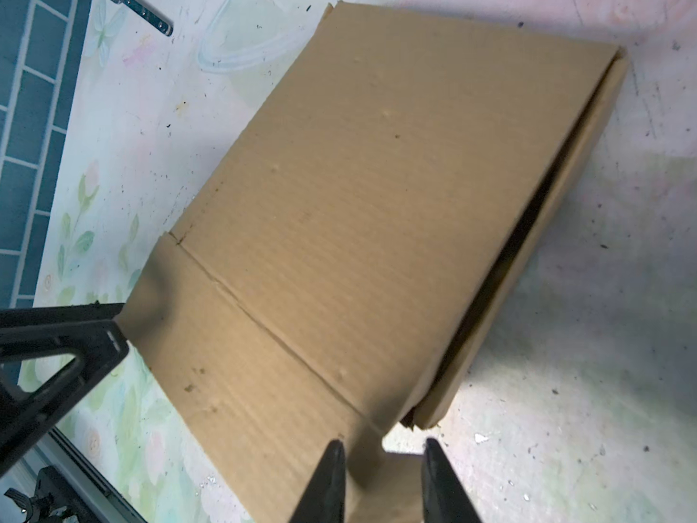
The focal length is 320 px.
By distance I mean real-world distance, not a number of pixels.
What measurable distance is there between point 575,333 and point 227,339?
6.34 inches

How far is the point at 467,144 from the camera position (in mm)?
123

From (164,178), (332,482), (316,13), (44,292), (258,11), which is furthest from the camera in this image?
(44,292)

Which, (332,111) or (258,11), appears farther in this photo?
(258,11)

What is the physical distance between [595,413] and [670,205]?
96 mm

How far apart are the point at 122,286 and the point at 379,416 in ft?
1.281

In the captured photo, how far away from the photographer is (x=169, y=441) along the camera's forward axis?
311 mm

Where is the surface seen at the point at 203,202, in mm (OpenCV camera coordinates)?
(-73, -27, 173)

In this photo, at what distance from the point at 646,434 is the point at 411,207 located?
14.1 cm

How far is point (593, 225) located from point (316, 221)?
0.441 ft

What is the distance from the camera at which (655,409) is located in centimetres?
12.8

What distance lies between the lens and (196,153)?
34.1cm

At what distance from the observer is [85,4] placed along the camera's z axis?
0.579m

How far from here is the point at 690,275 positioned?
0.128m

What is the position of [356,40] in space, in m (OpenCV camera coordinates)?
(0.005, -0.105, 0.168)

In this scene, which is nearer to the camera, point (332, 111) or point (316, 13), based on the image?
point (332, 111)

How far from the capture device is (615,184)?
5.78 inches

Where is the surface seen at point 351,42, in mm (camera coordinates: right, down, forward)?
(2, -104, 170)

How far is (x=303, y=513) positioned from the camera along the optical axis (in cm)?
6.8

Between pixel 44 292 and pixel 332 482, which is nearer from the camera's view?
pixel 332 482

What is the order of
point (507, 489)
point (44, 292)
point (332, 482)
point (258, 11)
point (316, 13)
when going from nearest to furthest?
point (332, 482) → point (507, 489) → point (316, 13) → point (258, 11) → point (44, 292)

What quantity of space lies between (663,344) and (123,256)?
476 millimetres

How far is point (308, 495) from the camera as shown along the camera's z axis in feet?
0.238
